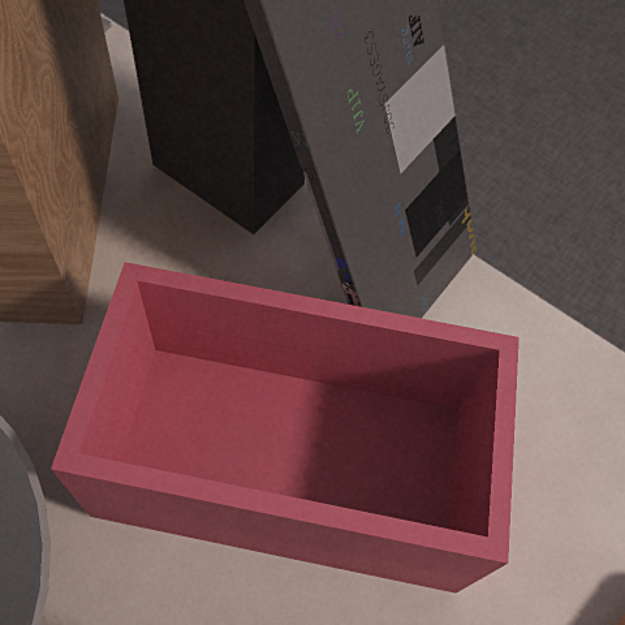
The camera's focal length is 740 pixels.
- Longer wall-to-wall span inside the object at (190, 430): 5.7 inches
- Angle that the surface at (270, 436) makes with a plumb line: 90°
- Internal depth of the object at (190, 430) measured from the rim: 2.5 inches
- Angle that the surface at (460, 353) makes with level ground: 90°
